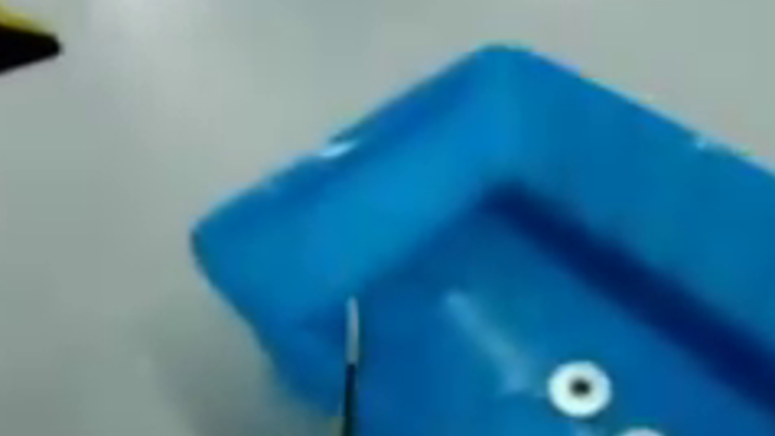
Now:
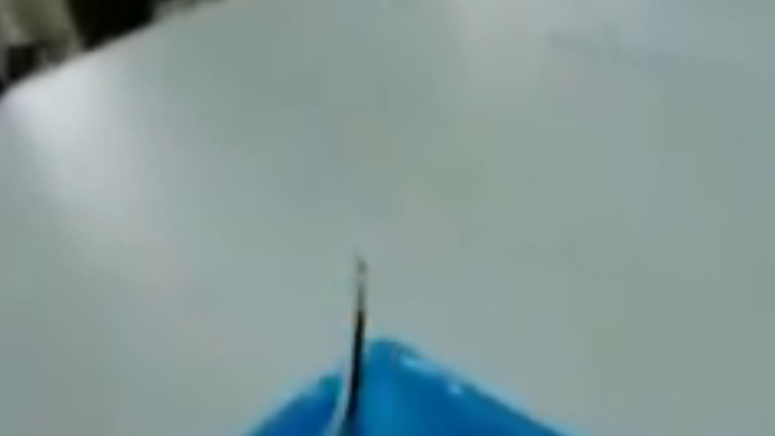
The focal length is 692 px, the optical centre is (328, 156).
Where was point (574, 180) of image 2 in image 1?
out of view
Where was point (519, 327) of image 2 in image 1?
hidden
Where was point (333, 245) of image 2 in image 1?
[415, 19]
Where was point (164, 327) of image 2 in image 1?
[245, 81]
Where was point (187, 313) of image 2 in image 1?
[268, 70]
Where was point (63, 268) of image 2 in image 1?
[141, 38]
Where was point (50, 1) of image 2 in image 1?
out of view
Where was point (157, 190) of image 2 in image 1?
out of view
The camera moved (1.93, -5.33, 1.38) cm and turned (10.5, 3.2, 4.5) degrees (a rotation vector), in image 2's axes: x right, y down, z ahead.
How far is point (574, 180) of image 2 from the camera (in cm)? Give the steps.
Same point in image 1: out of view, so can't triangulate
Depth by eye ≈ 35.2 cm
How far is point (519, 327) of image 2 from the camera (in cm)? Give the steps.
Same point in image 1: hidden, so can't triangulate
Depth by eye ≈ 27.4 cm
